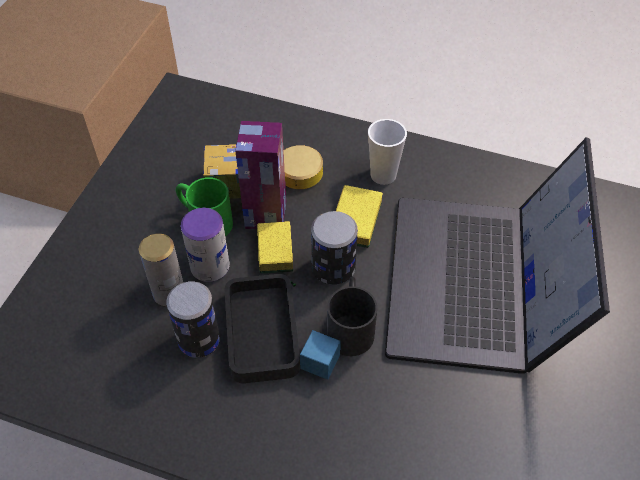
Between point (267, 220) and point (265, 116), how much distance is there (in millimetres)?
287

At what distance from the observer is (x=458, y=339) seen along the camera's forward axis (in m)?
1.225

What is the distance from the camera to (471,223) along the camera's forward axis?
4.478ft

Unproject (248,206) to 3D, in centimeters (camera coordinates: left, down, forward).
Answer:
(12.1, -5.7, 132.4)

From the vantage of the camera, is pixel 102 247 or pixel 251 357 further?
pixel 102 247

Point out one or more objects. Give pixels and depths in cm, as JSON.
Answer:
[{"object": "block", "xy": [320, 354], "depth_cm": 117.1}, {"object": "sponge", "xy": [275, 247], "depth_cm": 131.2}]

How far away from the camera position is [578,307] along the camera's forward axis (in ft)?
3.617

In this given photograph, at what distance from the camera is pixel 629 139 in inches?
109.28

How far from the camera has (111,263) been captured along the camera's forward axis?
1330 mm

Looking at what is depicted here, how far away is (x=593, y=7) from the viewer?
127.33 inches

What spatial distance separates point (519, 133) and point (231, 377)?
1900mm

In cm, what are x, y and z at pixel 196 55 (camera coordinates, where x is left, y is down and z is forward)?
(48.2, -72.0, 305.4)

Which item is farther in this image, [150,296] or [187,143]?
[187,143]

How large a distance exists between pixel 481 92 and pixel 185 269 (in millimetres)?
1902

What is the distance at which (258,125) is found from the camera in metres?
1.250

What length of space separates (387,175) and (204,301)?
1.473 feet

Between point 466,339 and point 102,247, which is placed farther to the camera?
point 102,247

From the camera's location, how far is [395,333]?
1.232 metres
